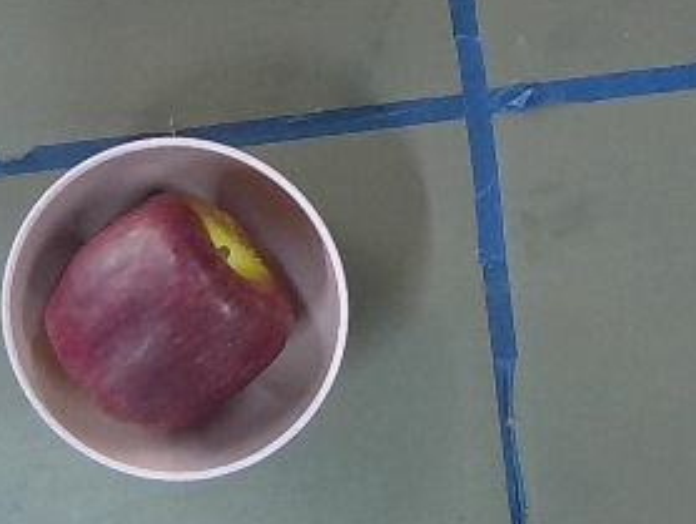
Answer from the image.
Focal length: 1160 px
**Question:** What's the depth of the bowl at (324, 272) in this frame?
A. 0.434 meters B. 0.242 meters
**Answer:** A.

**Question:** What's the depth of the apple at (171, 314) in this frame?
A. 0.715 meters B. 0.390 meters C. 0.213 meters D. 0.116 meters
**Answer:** B.

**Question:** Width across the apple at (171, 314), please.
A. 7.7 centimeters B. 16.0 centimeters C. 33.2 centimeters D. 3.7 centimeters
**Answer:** A.

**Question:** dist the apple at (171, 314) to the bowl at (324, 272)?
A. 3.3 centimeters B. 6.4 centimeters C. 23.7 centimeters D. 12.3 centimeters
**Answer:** B.

